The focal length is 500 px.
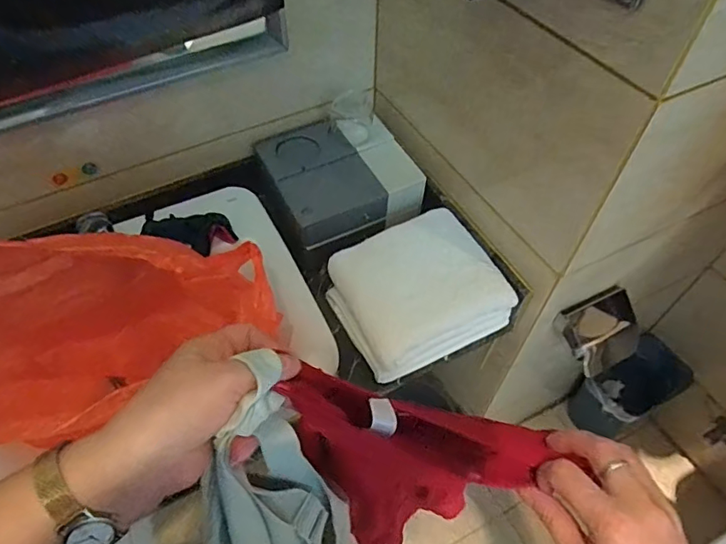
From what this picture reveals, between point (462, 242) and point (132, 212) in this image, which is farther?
point (132, 212)

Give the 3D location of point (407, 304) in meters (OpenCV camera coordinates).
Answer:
(0.070, 0.052, 0.808)

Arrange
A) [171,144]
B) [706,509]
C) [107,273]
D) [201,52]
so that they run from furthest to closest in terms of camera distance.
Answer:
[706,509] > [171,144] > [201,52] > [107,273]

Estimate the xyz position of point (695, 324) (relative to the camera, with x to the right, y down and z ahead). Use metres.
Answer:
(0.800, 0.126, 1.246)

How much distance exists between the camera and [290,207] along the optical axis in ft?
2.924

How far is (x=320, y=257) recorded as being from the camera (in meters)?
0.921

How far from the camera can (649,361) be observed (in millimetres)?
1377

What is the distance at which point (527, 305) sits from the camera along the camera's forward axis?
850 mm

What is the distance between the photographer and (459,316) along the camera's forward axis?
803 millimetres

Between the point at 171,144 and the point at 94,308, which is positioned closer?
the point at 94,308

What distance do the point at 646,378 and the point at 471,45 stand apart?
1079 millimetres

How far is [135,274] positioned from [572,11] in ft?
2.281

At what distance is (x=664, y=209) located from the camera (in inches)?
30.17

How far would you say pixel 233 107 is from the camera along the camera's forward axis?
0.972m

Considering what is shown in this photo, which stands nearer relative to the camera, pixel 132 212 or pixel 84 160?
pixel 84 160

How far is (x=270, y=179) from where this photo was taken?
92.5 centimetres

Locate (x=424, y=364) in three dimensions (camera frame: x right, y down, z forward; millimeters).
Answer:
(101, 153, 840)

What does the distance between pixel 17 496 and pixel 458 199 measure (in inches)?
31.89

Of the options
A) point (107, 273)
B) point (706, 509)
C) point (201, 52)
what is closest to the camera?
point (107, 273)

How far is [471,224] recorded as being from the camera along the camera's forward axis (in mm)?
910

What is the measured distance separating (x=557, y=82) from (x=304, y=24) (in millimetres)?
509

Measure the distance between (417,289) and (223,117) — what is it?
517mm

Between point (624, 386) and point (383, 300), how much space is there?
0.963 meters
